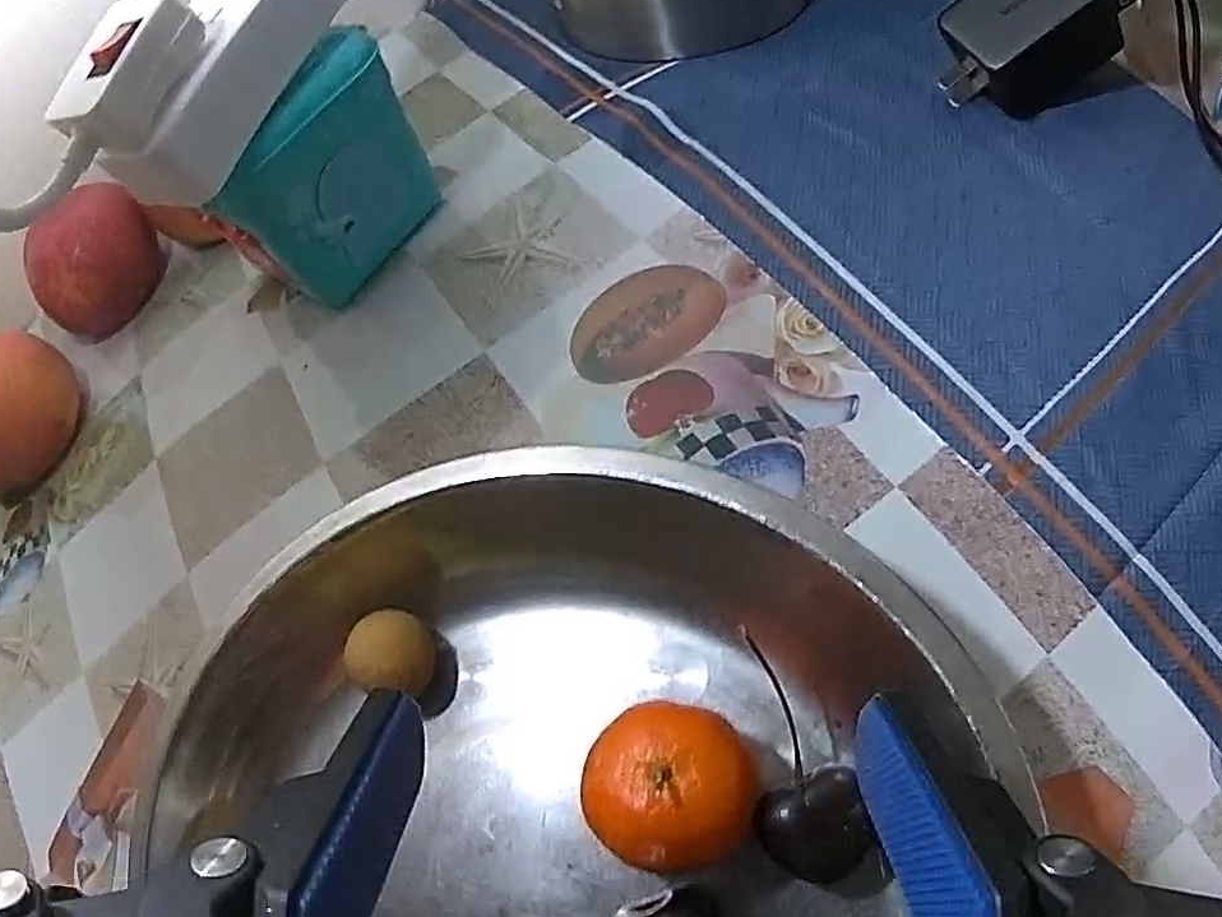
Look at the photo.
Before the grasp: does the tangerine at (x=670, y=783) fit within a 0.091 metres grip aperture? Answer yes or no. Yes.
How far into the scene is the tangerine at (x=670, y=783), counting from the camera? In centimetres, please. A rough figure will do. Around 15 centimetres.
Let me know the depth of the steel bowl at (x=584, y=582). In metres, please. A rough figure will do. Around 0.20 metres.
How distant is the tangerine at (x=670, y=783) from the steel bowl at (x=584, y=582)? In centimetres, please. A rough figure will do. Around 7 centimetres.
